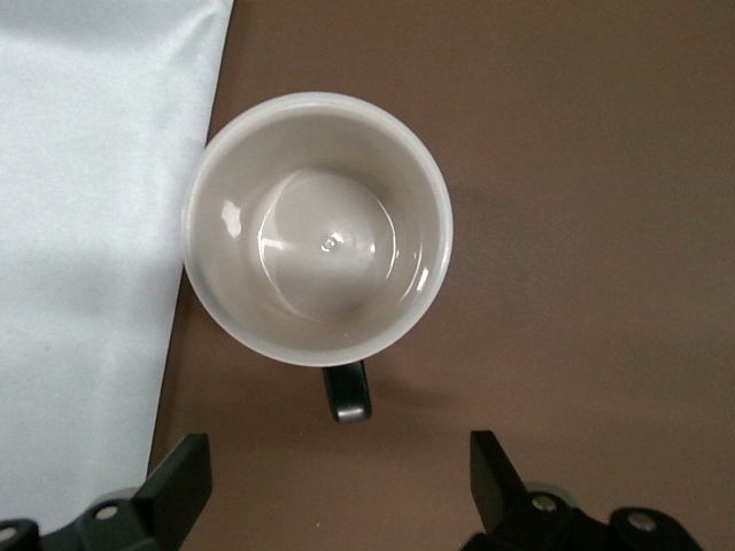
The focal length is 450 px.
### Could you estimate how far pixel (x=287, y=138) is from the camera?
It's roughly 0.182 m from the lens.

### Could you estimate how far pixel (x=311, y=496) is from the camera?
It's roughly 0.238 m from the lens.

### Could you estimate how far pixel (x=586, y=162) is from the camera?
It's roughly 0.242 m from the lens.

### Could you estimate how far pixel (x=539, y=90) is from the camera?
It's roughly 0.240 m from the lens.

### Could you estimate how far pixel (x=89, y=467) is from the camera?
It's roughly 0.232 m from the lens.

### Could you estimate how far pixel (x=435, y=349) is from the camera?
It's roughly 0.240 m from the lens.

